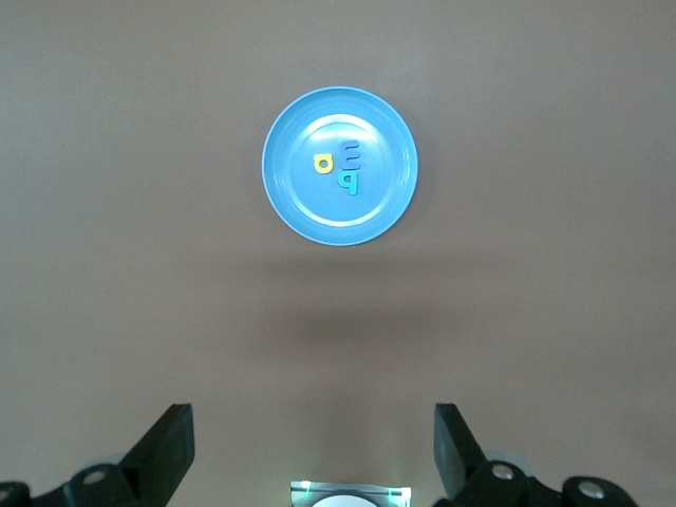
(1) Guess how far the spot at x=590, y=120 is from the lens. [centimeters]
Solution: 50.5 cm
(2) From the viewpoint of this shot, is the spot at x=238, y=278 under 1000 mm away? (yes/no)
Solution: yes
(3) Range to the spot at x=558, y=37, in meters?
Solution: 0.485 m
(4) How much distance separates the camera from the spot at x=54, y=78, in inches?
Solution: 21.0 in
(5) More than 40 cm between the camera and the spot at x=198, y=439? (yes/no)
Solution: yes
